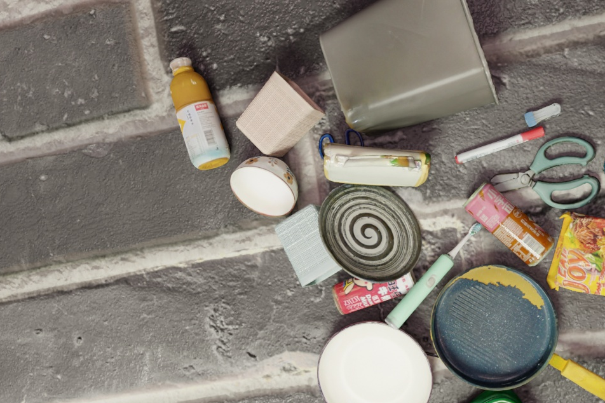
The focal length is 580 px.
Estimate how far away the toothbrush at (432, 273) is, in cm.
93.2
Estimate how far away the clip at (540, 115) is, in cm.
93.1
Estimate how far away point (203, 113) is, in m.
0.964
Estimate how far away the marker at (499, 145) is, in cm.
94.2
